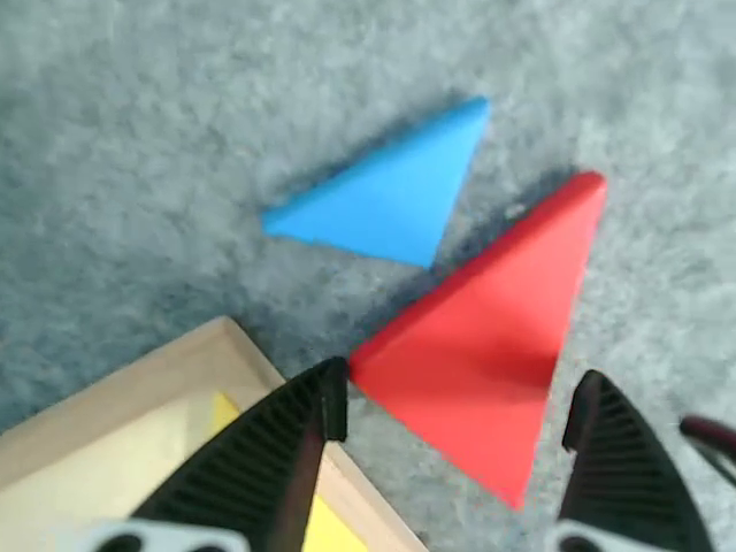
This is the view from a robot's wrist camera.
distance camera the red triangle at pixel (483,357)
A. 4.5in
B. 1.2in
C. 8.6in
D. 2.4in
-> A
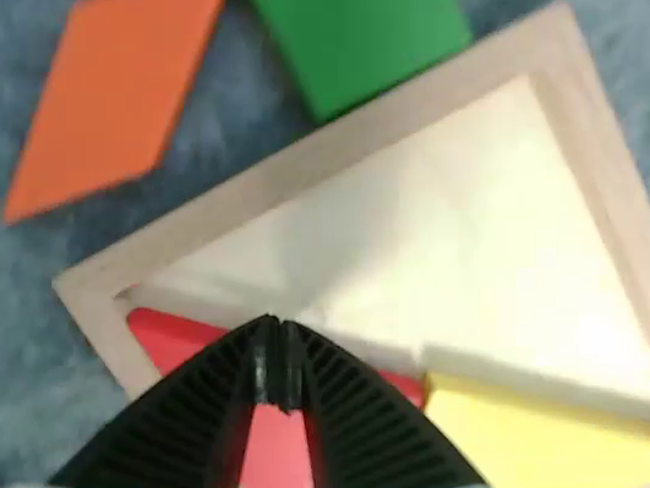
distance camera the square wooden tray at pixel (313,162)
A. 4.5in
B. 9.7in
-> A
